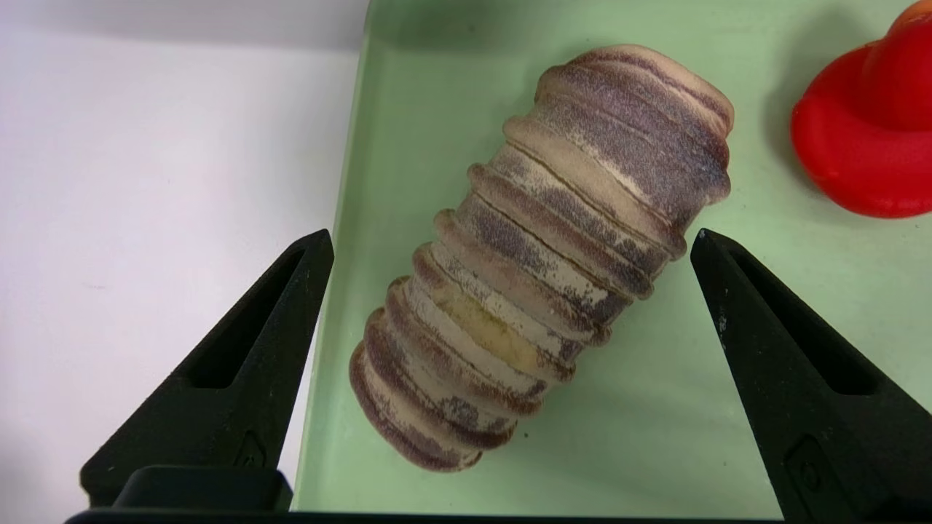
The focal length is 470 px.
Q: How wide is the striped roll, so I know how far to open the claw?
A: About 6.0 centimeters
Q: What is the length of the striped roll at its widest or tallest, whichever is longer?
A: About 14.9 centimeters
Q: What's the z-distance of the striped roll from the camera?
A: About 13.7 centimeters
